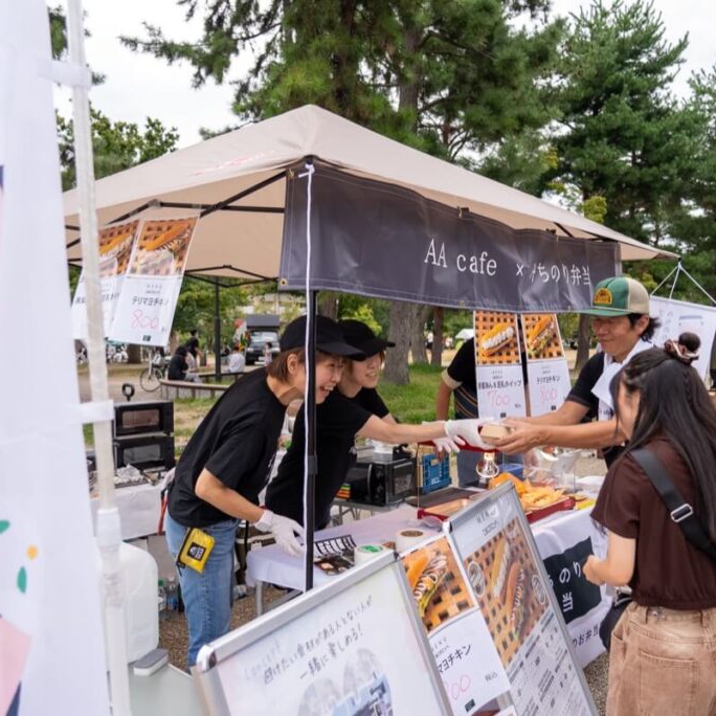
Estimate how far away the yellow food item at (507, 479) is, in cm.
388.3
